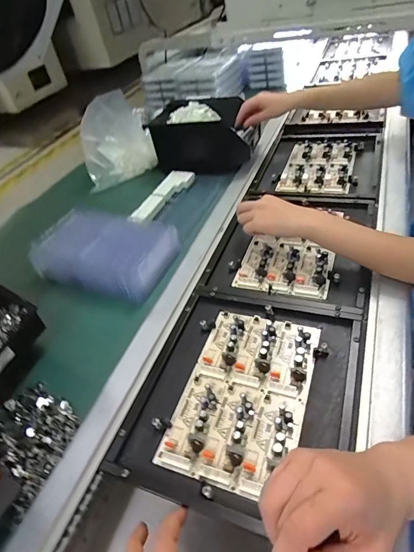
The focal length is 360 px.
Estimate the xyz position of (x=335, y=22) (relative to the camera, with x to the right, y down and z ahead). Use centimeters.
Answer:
(36.4, -71.9, 103.0)

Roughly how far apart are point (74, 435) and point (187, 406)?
130 millimetres

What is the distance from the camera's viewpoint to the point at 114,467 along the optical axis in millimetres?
388

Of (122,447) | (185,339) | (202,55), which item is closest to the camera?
(122,447)

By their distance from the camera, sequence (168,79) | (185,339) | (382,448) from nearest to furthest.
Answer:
1. (382,448)
2. (185,339)
3. (168,79)

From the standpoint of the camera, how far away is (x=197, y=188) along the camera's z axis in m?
0.757

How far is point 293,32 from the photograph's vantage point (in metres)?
1.059

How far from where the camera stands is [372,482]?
0.247 metres

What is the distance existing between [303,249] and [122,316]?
0.975ft

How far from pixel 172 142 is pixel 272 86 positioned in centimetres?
58.4

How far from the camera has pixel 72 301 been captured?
56.8cm

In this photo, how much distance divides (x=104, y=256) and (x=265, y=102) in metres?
0.470

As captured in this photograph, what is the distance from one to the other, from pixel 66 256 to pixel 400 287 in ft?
1.584

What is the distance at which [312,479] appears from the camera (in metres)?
0.248

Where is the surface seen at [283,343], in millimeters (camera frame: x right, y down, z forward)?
(96, 84, 454)

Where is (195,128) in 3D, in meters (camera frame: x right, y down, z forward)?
(-0.023, -0.302, 0.742)

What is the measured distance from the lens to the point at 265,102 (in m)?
0.745

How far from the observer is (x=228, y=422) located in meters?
0.392

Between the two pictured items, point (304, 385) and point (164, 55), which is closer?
point (304, 385)

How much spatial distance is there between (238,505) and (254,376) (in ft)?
0.428

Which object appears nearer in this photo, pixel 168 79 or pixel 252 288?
pixel 252 288

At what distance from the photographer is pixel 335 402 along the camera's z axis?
0.391 m

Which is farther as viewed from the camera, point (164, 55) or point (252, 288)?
point (164, 55)
